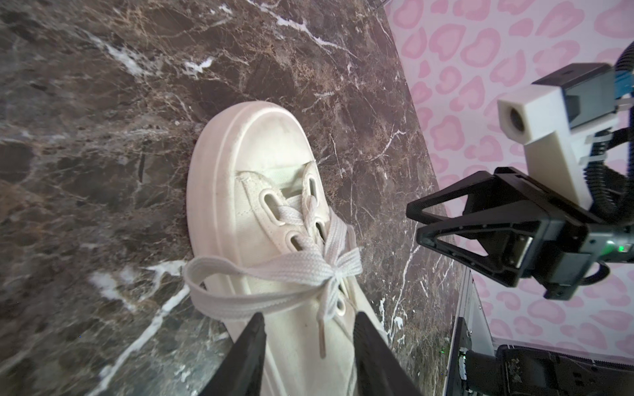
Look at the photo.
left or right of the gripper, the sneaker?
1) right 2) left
2) left

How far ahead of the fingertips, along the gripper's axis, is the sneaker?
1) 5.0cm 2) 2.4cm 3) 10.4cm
2) 2.4cm

